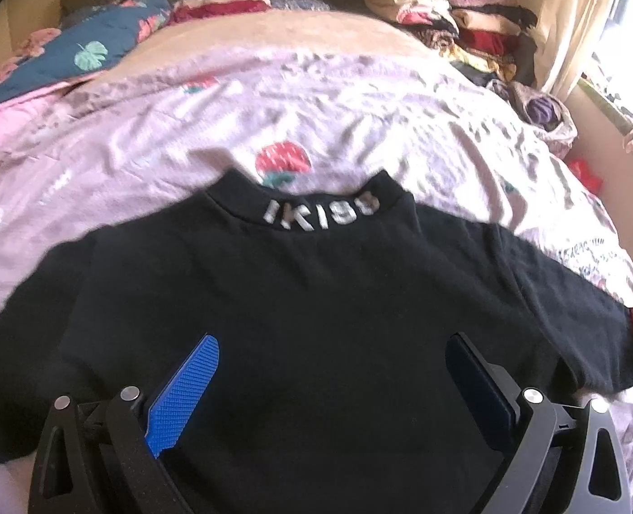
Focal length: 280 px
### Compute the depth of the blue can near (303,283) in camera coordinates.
No blue can in view, so I can't say.

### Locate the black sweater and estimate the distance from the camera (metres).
(308,334), 0.164m

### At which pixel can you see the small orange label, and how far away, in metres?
I don't see any small orange label in this image.

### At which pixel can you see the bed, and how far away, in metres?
(376,122), 0.327m

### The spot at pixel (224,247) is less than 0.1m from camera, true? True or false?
false

